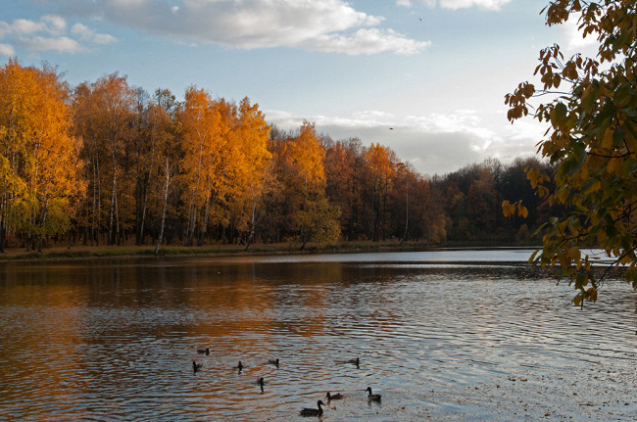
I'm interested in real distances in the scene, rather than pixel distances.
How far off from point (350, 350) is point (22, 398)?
7205mm

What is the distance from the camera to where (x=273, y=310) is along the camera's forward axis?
21.2 m

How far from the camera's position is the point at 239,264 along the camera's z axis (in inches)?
1830

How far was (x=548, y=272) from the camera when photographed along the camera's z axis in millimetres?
39752

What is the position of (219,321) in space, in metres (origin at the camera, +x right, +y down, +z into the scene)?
(-3.16, 3.52, 18.89)

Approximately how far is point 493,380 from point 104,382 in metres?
7.51

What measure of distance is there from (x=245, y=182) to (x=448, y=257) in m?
22.3

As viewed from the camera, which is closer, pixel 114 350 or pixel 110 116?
pixel 114 350

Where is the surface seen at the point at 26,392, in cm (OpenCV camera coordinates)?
(-536, 333, 1091)

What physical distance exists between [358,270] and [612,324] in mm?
24045

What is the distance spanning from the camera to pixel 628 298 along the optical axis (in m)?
24.1

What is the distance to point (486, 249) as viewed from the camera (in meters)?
77.3

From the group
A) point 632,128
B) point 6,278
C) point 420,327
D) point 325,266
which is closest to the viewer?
point 632,128

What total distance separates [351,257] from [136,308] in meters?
39.9

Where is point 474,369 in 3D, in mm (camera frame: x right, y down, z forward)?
(3220, 3271, 12283)

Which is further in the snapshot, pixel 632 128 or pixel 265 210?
pixel 265 210

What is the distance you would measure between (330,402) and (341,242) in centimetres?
6967

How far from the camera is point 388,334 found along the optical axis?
1658 centimetres

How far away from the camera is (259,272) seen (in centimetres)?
3831

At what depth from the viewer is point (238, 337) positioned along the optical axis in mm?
16194

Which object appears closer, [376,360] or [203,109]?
[376,360]

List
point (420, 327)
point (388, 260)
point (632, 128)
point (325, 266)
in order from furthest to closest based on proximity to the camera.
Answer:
1. point (388, 260)
2. point (325, 266)
3. point (420, 327)
4. point (632, 128)

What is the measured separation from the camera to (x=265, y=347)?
1482 cm
